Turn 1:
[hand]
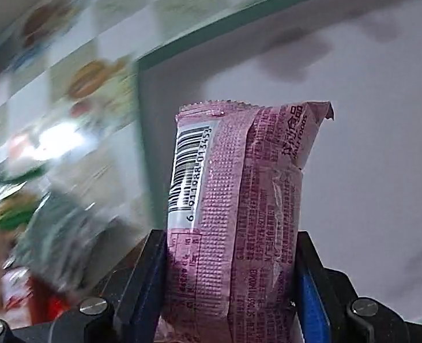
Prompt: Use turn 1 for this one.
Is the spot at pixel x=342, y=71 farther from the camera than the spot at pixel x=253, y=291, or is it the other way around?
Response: the spot at pixel x=342, y=71

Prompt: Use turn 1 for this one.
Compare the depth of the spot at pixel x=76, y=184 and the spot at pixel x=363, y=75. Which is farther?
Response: the spot at pixel x=76, y=184

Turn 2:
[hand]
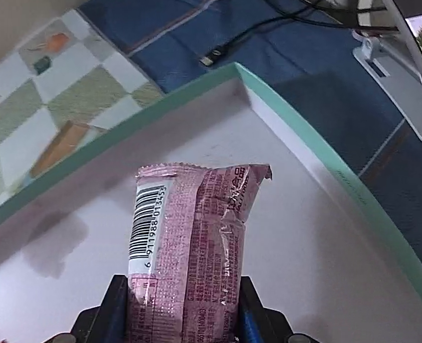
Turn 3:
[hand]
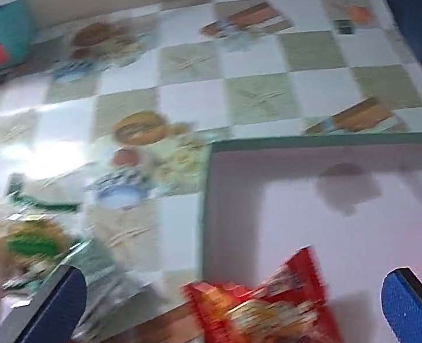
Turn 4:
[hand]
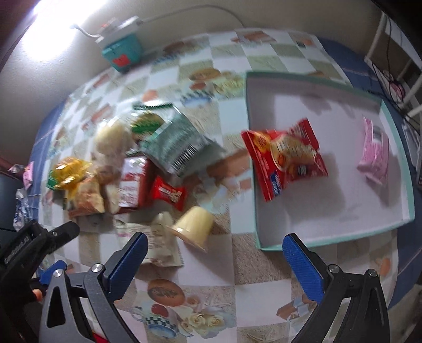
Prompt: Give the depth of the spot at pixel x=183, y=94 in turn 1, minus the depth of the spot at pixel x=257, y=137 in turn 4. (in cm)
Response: 11.4cm

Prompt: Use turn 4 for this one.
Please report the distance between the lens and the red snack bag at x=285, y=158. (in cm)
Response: 14.1cm

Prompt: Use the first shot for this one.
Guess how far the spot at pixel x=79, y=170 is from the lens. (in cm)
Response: 28.8cm

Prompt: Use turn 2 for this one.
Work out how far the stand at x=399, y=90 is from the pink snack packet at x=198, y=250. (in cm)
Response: 22.3cm

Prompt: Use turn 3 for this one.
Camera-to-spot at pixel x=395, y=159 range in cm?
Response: 28.5cm

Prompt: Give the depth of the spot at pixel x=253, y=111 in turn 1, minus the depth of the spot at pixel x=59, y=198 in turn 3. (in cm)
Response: -19.4cm

